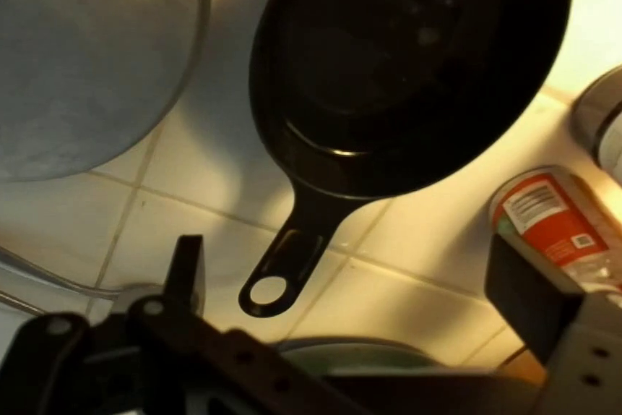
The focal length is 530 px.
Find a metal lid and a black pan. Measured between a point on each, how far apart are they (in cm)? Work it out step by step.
Metal lid: pixel (3, 79), depth ≈ 18.1 cm
Black pan: pixel (408, 41), depth ≈ 19.3 cm
Difference across the image ≈ 14.3 cm
Depth difference = 19.3 - 18.1 = 1.2 cm
Distance = √(difference across the image² + depth difference²) = √(14.3² + 1.2²) = 14.4 cm
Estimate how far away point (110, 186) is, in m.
0.241
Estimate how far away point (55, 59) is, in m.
0.177
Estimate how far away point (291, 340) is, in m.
0.311
